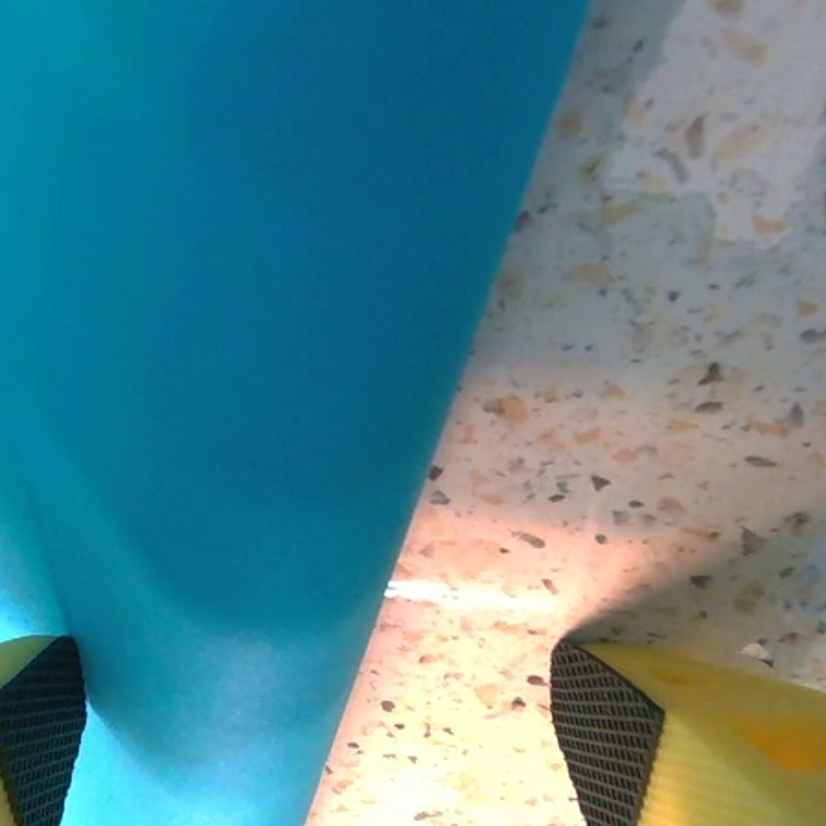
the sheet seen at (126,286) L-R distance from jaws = Left 0.8 in
